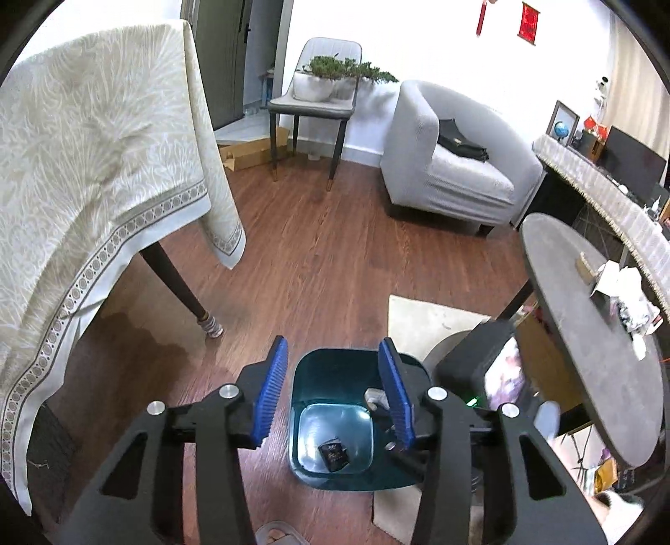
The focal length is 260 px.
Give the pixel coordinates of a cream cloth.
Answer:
[84,168]

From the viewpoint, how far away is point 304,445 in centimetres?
50.5

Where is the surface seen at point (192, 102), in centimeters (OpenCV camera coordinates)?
(-18.3, -22.8, 23.9)

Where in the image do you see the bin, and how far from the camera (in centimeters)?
[331,369], 45.6 centimeters

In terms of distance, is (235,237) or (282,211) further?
(282,211)

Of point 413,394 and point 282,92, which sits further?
point 282,92

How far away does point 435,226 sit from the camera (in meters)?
1.207

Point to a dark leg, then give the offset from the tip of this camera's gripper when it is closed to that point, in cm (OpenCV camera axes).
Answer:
(176,285), offset (-33.1, -1.8, 34.4)

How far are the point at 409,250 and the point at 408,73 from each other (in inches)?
42.83

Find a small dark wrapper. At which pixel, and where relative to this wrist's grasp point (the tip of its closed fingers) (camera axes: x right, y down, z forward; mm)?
[334,453], offset (4, 359, 350)

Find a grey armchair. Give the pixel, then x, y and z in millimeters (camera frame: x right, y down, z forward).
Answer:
[452,168], at (497, -453, 914)

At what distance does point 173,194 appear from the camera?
10.50 inches

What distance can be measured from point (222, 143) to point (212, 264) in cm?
139.1

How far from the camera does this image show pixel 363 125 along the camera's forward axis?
4.655 feet

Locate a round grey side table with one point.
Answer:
(586, 336)

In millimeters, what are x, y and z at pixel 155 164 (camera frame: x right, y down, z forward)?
(-208, -132, 228)

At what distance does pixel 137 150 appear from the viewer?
7.74 inches

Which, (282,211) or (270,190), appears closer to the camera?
(282,211)

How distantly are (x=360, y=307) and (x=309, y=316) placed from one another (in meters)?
0.169

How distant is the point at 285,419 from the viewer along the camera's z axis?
547 mm

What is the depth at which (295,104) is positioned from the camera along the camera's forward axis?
3.237 ft

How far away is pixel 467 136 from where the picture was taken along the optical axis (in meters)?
1.145

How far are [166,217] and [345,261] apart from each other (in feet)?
2.344
